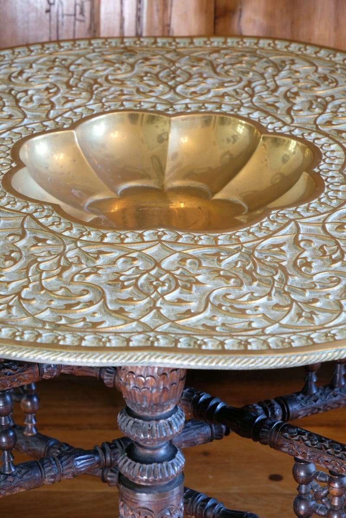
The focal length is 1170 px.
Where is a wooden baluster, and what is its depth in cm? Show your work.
Position in the image: (29, 409)
Edges: (29, 383), (30, 435)
Apparent span = √((30 − 29)² + (435 − 383)²) = 52 px
True span ≈ 5.3 cm
Distance from the camera = focal length × true span / apparent span = 1170 × 5.3 / 52 = 119.2 cm
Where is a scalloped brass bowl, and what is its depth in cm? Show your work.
Position in the image: (164, 171)
Edges: (17, 171), (312, 177)
Apparent span = √((312 − 17)² + (177 − 171)²) = 295 px
True span ≈ 28.1 cm
Distance from the camera = focal length × true span / apparent span = 1170 × 28.1 / 295 = 111.4 cm
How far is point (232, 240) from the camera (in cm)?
93.0
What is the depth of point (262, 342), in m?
0.827
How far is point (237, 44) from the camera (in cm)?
128.3
